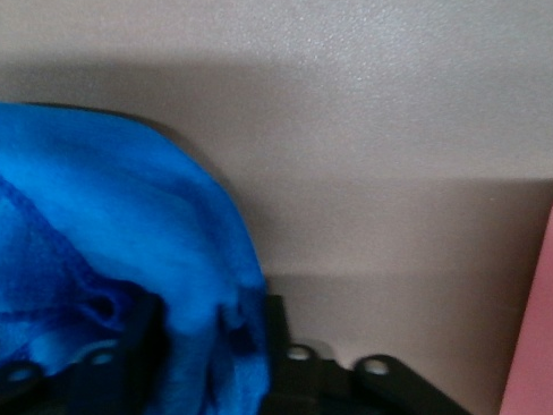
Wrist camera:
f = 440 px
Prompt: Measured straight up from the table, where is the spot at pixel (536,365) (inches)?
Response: Approx. 0.6in

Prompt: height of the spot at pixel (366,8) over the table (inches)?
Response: Approx. 0.0in

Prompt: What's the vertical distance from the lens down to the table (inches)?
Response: Approx. 5.9in

